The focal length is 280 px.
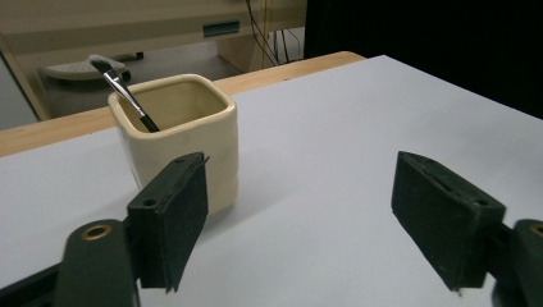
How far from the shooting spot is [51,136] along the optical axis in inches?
14.49

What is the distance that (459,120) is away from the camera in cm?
42.6

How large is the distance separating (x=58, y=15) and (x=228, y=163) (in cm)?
126.3

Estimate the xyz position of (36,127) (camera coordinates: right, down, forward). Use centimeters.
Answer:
(-32.4, -3.6, 37.9)

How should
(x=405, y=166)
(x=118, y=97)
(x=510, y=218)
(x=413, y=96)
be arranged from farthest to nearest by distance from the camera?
(x=413, y=96) → (x=510, y=218) → (x=118, y=97) → (x=405, y=166)

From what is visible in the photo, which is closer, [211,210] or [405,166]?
[405,166]

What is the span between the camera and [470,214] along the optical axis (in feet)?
0.212

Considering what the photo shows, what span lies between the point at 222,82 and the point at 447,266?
1.626 ft

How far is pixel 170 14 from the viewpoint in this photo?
1.292 metres

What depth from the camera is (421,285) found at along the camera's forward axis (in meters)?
0.223

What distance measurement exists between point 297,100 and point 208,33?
3.966 feet

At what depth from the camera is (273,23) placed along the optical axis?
5.431 feet

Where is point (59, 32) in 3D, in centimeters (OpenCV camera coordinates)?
(-84.0, -48.0, 109.1)

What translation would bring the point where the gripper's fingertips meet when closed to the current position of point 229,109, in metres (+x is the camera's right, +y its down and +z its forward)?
(-0.041, -0.040, 0.093)

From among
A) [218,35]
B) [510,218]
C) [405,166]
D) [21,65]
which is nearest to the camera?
[405,166]

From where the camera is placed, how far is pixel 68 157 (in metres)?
0.308

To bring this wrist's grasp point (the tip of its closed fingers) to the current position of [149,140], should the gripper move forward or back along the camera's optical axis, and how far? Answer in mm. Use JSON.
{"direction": "forward", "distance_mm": 63}

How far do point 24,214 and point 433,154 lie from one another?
0.451 meters

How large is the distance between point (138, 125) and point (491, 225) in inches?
9.68

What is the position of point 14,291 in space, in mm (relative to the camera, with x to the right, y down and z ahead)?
(-51, 27, 55)

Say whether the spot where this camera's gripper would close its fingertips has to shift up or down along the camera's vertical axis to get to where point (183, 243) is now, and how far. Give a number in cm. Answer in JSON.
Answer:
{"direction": "down", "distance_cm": 1.9}

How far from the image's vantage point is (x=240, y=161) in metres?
0.324

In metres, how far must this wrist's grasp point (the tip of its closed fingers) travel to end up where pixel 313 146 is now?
0.247

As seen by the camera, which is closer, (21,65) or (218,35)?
(21,65)

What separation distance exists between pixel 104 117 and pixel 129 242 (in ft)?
1.339

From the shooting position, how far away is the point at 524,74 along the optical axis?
78.2 cm

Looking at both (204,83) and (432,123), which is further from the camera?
(432,123)
